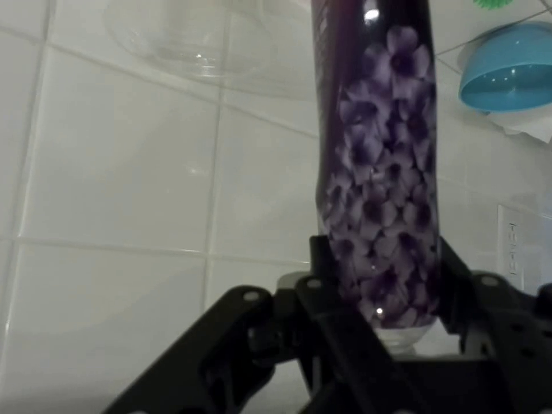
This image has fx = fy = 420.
How far is point column 236, row 203 from where the picture was taken (metres)? Answer in JSON.
Answer: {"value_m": 0.311}
Depth estimate for point column 379, row 304, please. Give it in metres. Answer in JSON.
Answer: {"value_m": 0.140}
Let me know whether point column 15, row 288 is farther from the camera than 0.4 m. Answer in JSON.
Answer: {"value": false}
How far apart are point column 379, row 304 and point column 27, row 162 in real space, point to point (metres)? Answer in JSON.
Answer: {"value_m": 0.203}
Give the 3D distance separating point column 395, row 326 and point column 236, row 203. Give it in metres. Answer in JSON.
Answer: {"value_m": 0.190}
Give the depth of point column 223, row 144 relative to the camera. Give it in metres. Answer in JSON.
Answer: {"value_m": 0.309}
how far apart point column 15, row 288 and point column 398, row 256
Give it in metres. Answer in JSON.
Answer: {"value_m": 0.200}
